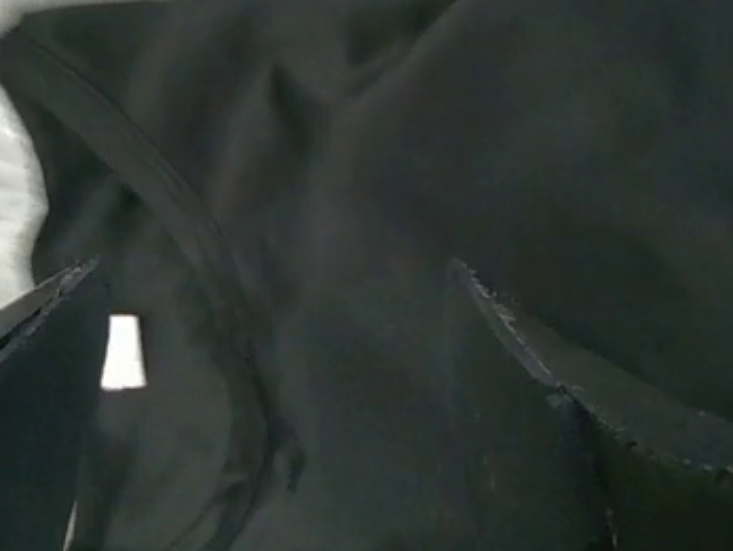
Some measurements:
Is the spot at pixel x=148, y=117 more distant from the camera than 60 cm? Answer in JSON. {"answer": false}
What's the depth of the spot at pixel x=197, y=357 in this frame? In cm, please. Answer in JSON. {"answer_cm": 28.7}
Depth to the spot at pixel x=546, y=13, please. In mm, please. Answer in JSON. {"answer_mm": 233}
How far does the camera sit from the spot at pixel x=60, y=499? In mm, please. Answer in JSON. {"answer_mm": 123}
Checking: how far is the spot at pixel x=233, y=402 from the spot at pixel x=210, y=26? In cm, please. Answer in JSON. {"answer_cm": 12.7}
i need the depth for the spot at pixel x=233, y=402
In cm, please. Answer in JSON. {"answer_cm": 29.1}
